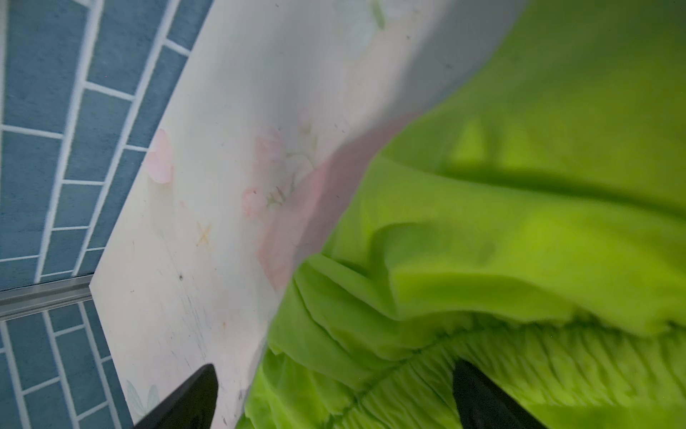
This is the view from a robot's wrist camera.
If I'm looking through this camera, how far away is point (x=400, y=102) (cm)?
approximately 11.9cm

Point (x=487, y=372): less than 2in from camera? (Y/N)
N

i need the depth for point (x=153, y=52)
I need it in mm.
approximately 201mm

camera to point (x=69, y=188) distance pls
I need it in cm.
approximately 25.3cm

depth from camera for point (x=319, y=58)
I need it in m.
approximately 0.139m

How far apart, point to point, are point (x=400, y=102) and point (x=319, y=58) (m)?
approximately 0.057m

